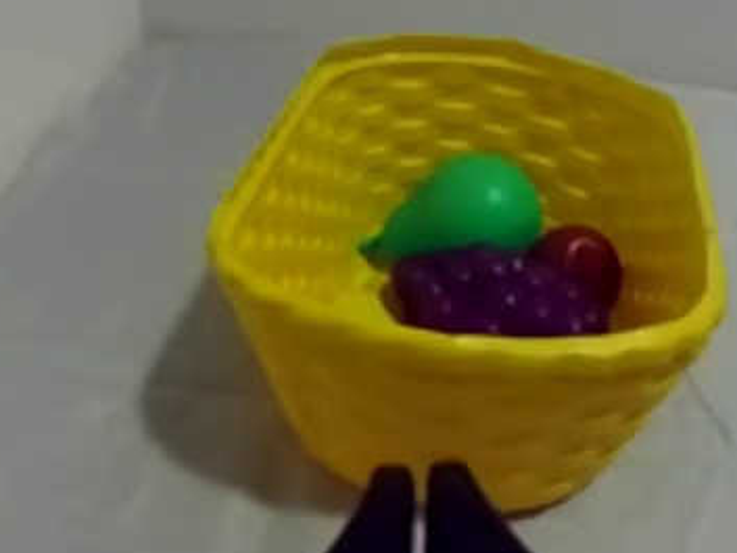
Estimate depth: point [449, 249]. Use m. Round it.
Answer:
Roughly 0.39 meters
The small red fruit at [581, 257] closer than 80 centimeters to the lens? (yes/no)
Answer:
Yes
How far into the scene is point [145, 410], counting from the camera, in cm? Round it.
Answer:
Roughly 36 centimeters
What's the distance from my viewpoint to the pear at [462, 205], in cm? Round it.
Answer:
Roughly 39 centimeters
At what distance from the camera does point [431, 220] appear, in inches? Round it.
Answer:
Roughly 16 inches
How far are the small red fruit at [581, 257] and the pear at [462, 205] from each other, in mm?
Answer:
Roughly 63 millimeters
